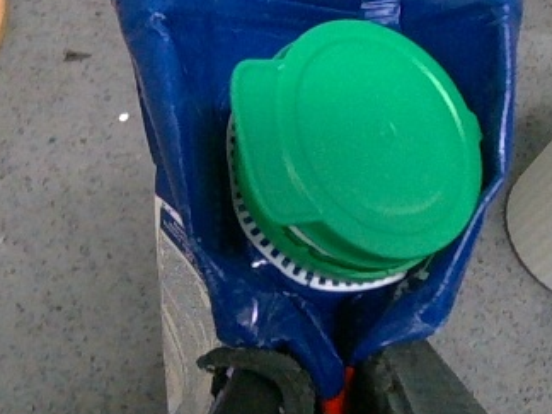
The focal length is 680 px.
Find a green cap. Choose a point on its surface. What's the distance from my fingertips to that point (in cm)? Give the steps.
Where the fingertips would meet: pixel (318, 316), depth ≈ 10.2 cm
Green cap: pixel (355, 159), depth ≈ 7.7 cm
Ahead = object depth - fingertip depth = 7.7 - 10.2 = -2.5 cm
Right of the fingertips ≈ 0.2 cm
Down from the fingertips ≈ -2.3 cm
Straight-line distance = √(ahead² + right² + down²) = √((-2.5)² + 0.2² + (-2.3)²) = 3.4 cm
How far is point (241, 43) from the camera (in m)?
0.091
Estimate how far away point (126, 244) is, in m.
0.299
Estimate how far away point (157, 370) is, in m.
0.273
